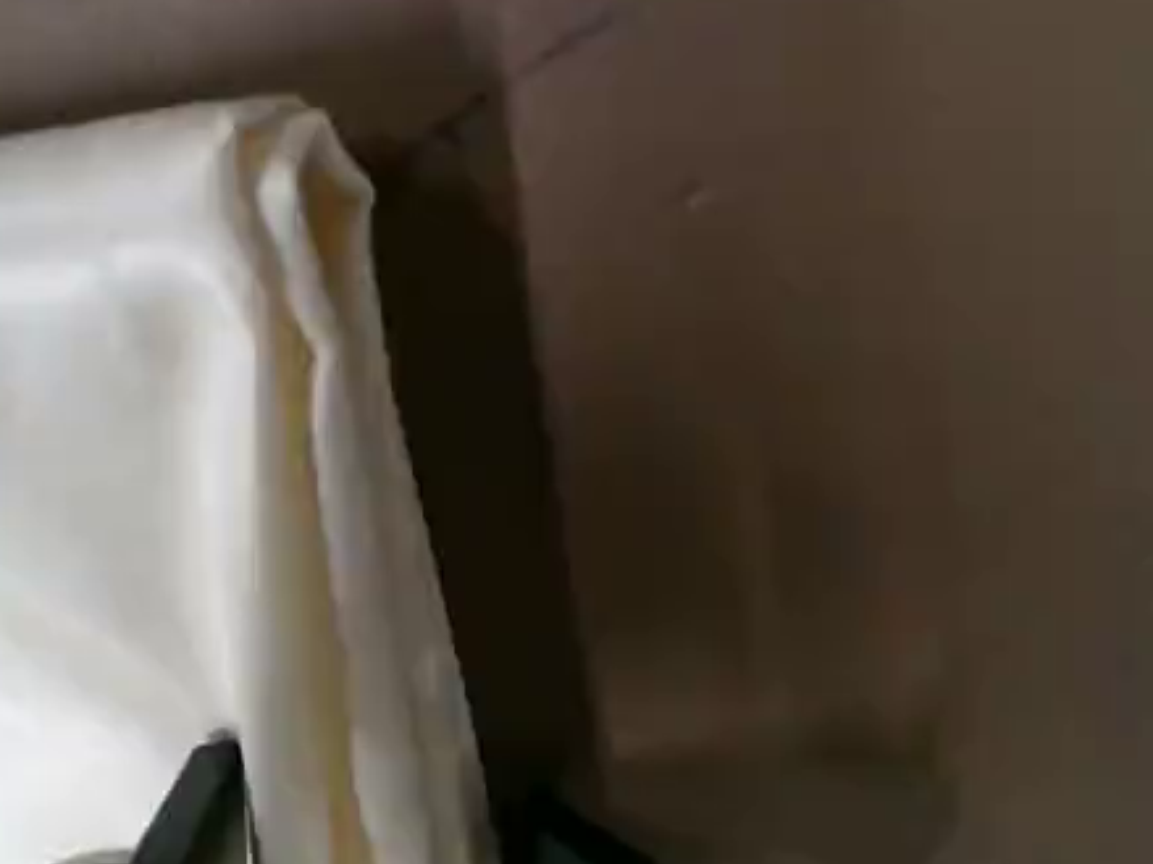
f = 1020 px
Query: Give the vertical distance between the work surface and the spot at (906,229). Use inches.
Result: 0.0
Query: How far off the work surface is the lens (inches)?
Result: 3.7
